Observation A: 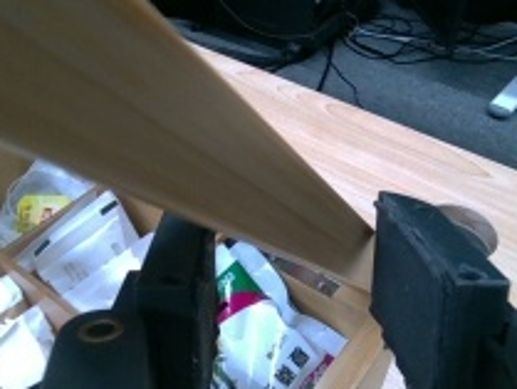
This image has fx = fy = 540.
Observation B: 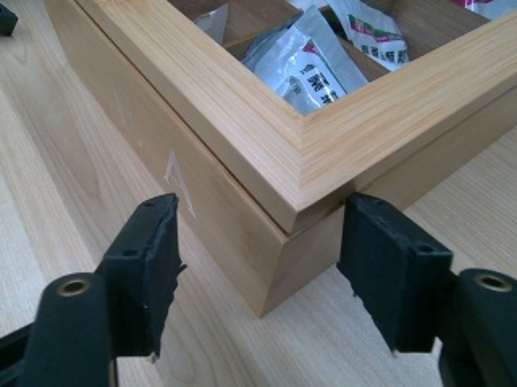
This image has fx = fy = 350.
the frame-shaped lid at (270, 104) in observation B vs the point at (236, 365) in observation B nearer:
The frame-shaped lid at (270, 104) in observation B.
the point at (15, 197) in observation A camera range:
27.8 cm.
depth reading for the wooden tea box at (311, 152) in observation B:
9.6 cm.
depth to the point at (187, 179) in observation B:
14.2 cm.
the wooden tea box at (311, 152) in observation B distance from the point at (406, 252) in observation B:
3.8 cm.
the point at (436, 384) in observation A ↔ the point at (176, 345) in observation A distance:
3.7 cm.
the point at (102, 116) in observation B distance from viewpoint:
21.8 cm.
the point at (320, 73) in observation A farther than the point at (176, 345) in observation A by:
166.5 cm.
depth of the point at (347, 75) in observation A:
174.9 cm.
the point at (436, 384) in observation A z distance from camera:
7.6 cm.
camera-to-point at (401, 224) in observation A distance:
8.9 cm.
